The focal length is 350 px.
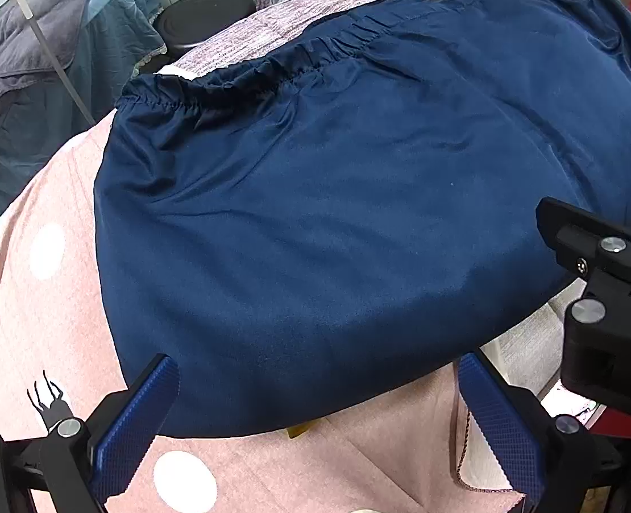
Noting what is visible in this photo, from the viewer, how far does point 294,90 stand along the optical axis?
237mm

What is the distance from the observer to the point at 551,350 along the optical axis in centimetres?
29.1

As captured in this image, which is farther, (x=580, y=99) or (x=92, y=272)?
(x=92, y=272)

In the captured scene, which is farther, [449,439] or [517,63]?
[449,439]

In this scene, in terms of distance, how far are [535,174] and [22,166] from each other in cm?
108.8

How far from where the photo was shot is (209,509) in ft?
0.88

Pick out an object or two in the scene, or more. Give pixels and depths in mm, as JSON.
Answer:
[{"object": "pink polka-dot cover", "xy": [37, 302], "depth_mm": 337}]

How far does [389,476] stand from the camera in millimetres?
272

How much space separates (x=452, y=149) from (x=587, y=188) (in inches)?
3.88

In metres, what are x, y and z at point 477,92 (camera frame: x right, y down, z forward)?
(0.113, -0.115, 0.209)

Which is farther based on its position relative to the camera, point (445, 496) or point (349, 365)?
point (445, 496)

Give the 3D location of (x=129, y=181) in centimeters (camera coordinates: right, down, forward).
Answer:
(-12.3, -5.0, 20.5)

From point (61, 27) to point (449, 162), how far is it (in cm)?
77.3

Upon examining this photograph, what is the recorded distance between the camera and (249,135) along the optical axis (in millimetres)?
231

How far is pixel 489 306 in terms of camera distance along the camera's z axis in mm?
169

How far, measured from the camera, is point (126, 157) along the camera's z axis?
21.4 centimetres

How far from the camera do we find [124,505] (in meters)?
0.27

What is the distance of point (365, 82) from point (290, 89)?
2.16 inches
